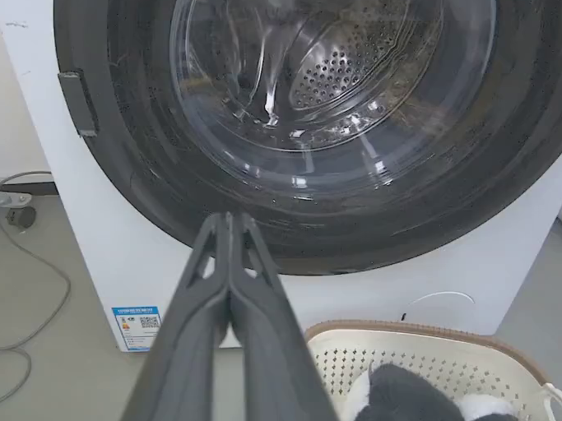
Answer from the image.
[INFO] pixel [23, 186] depth value: 100.7 centimeters.
[INFO] greater camera distance (pixel [385, 395], pixel [127, 57]): Pixel [385, 395].
[INFO] distance from camera to pixel [550, 137]: 41.1 centimeters.
[INFO] estimated 3D distance, pixel [23, 186] to pixel [550, 137]: 112.8 centimeters.
